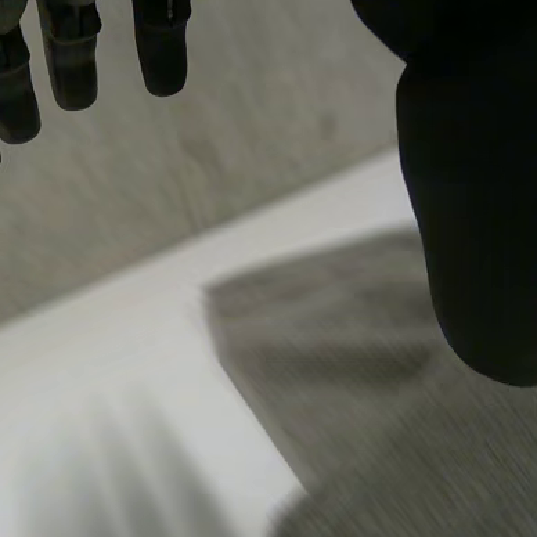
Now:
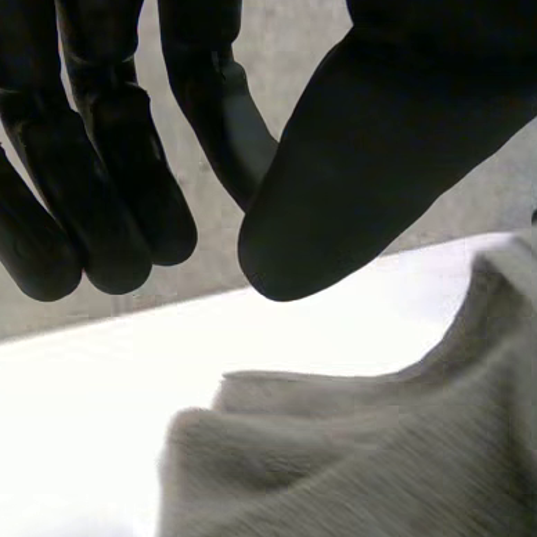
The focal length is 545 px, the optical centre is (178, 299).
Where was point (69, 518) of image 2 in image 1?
[219, 426]
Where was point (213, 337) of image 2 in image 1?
[300, 239]
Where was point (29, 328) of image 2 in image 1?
[116, 266]
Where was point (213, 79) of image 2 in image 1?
moved
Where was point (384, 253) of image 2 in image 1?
hidden
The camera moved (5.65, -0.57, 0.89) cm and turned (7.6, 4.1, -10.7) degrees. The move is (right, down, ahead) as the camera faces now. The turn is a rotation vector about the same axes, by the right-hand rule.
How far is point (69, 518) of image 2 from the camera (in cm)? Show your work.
In image 1: (219, 426)
Lens distortion: small
Corrected for the turn = (219, 426) rotated by (-7.6, -4.1, 10.7) degrees = (149, 507)
Parallax in x = 149 - 69 = 80 px
Pixels from centre = 149 - 178 = -29 px
Depth = (focal length * move right - pixels from centre * move ahead) / parallax = (545 * 5.65 - (-29) * 0.89) / 80 = (3079.25 - (-25.81)) / 80 = 3105.06 / 80 = 38.8 cm
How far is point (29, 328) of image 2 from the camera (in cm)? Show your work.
In image 1: (116, 266)
Lens distortion: small
Corrected for the turn = (116, 266) rotated by (-7.6, -4.1, 10.7) degrees = (77, 323)
Parallax in x = 77 - 29 = 48 px
Pixels from centre = 77 - 178 = -101 px
Depth = (focal length * move right - pixels from centre * move ahead) / parallax = (545 * 5.65 - (-101) * 0.89) / 48 = (3079.25 - (-89.89)) / 48 = 3169.14 / 48 = 66.0 cm
